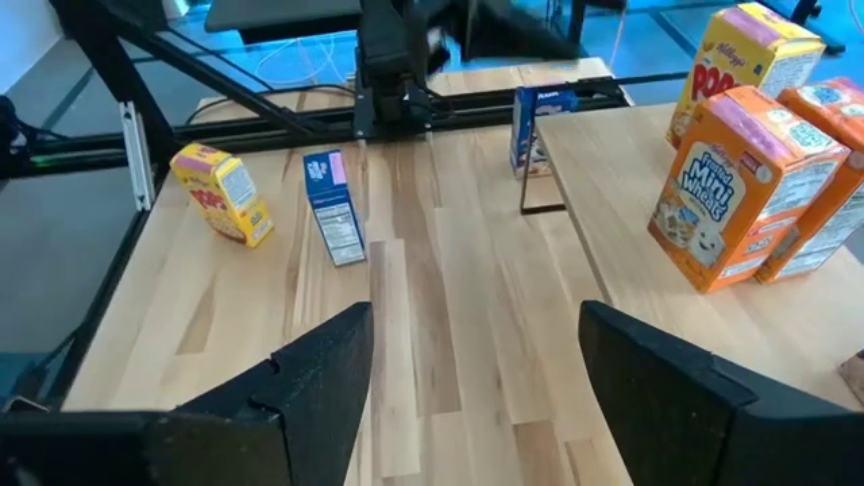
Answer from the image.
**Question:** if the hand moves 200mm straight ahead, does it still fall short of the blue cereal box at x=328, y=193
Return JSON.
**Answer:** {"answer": true}

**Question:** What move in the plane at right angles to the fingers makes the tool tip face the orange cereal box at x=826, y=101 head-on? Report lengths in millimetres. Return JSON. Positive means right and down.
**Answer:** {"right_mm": 220, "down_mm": -44}

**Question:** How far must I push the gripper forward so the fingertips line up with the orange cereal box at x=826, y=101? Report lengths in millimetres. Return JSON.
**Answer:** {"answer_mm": 177}

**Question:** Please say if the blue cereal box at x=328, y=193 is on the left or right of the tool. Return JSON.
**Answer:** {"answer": "left"}

